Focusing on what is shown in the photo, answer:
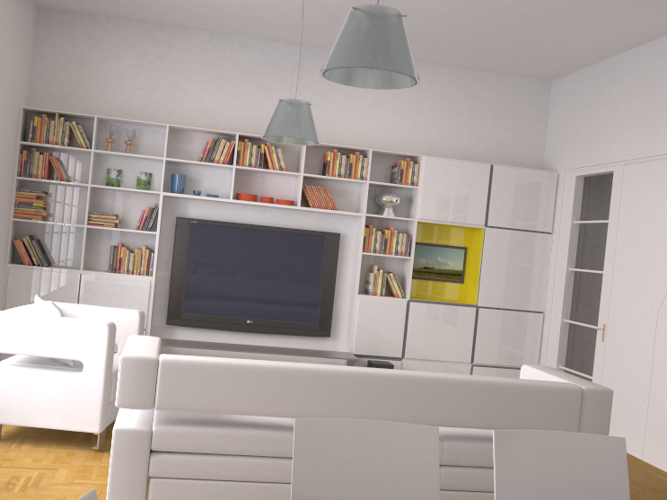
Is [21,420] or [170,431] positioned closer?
[170,431]

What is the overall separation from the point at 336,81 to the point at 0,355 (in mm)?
5026

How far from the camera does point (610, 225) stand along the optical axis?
7251 millimetres

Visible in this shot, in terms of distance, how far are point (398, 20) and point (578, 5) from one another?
3.18 meters

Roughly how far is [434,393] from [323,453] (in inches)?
68.5

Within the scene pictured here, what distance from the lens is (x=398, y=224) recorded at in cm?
834

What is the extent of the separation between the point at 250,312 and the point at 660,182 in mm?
3962

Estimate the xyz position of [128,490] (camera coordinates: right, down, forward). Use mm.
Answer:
(-995, 1169, 3842)

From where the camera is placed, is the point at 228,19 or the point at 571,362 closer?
the point at 228,19

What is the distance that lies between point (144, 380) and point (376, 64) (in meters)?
1.85

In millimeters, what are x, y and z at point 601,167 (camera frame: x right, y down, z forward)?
(2508, -772, 7495)

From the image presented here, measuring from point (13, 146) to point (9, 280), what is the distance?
1233mm

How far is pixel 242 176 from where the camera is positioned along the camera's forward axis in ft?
26.3

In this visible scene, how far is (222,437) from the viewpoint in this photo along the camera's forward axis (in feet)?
12.9

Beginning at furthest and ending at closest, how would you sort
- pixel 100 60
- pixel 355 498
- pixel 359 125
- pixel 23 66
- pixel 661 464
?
1. pixel 359 125
2. pixel 100 60
3. pixel 23 66
4. pixel 661 464
5. pixel 355 498

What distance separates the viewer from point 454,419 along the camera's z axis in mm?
4157

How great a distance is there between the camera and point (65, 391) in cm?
507

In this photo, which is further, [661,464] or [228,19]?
[228,19]

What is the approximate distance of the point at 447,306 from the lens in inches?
321

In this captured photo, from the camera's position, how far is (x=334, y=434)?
2517 millimetres

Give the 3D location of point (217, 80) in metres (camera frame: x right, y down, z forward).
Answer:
(-1.17, -1.71, 8.03)

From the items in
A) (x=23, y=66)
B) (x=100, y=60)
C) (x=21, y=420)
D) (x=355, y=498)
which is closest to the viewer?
(x=355, y=498)

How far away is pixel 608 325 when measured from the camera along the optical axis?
7147 millimetres
